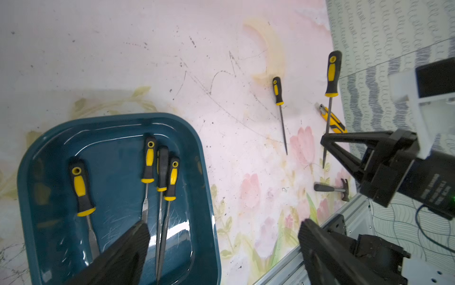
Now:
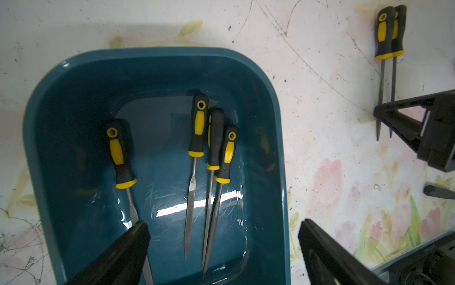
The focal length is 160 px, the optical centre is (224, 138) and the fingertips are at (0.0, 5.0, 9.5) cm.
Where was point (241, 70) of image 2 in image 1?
[178, 124]
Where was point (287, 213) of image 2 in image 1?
[217, 219]
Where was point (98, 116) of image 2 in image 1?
[61, 157]
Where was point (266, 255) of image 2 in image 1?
[208, 255]
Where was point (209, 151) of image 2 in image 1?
[158, 177]
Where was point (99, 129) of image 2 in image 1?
[62, 167]
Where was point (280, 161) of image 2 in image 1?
[206, 182]
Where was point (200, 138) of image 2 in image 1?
[151, 168]
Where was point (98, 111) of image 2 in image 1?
[61, 154]
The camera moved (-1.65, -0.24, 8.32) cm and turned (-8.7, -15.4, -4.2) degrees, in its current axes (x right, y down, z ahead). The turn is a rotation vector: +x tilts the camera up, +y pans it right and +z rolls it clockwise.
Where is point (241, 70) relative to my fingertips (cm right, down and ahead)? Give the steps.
In image 1: (178, 124)
Lens distortion: small, but non-square pixels can throw off triangulation
Depth by eye ≈ 12.6 cm
Right of the camera ≈ 1.4 cm
Down from the camera ≈ -5.0 cm
Offset = (right, down, depth) − fingertips = (1.4, -5.0, 12.6) − (0.0, 5.0, 9.5) = (1.4, -10.0, 3.1) cm
Between the fingers? no
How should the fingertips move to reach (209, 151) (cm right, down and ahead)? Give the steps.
In image 1: (158, 177)
Lens distortion: small
With the camera's turn undone = (158, 177) rotated by (8.7, 15.4, 4.2) degrees = (204, 147)
Disparity in x = 204 − 209 = -5 px, too small to triangulate
Depth by eye ≈ 17.0 cm
Right of the camera = (x − centre x) × depth ÷ focal length = (209 − 224) × 17.0 ÷ 160 = -1.6 cm
Down from the camera = (y − centre y) × depth ÷ focal length = (151 − 138) × 17.0 ÷ 160 = 1.4 cm
Offset = (right, down, depth) − fingertips = (-1.6, 1.4, 17.0) − (0.0, 5.0, 9.5) = (-1.6, -3.6, 7.5) cm
Between the fingers? no
